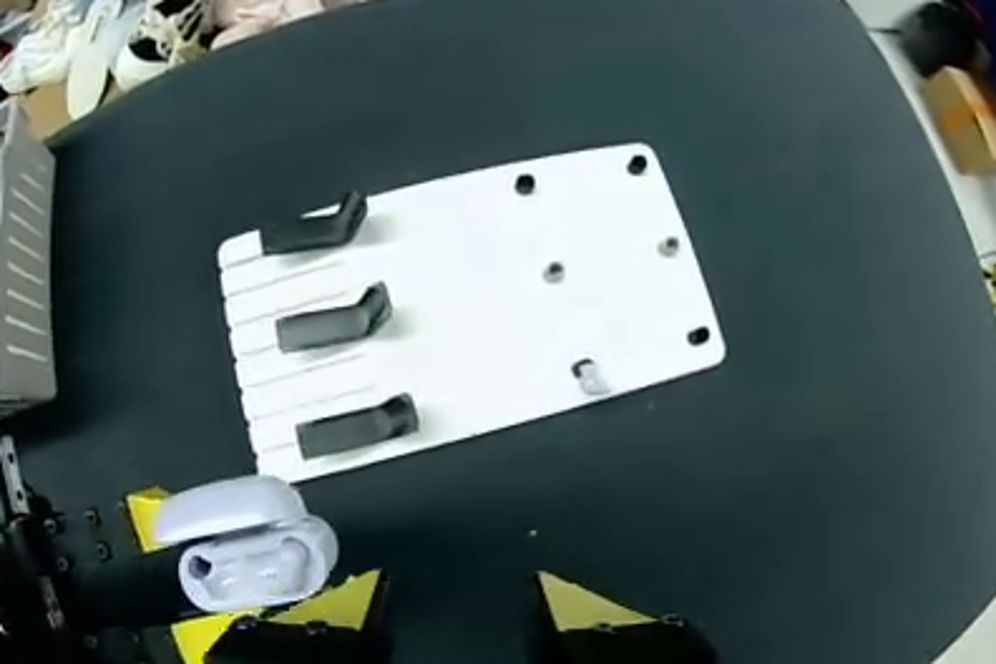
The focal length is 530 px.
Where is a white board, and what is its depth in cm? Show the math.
Location: (514, 287)
Edge pixels: (431, 181), (497, 429)
Size in pixels = sqrt((497 - 431)^2 + (429 - 181)^2) = 257 px
True size ≈ 16.0 cm
Distance from the camera = focal length * true size / size in pixels = 530 * 16.0 / 257 = 33.0 cm
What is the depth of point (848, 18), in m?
0.370
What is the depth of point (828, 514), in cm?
31.2
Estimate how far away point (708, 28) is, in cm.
35.4
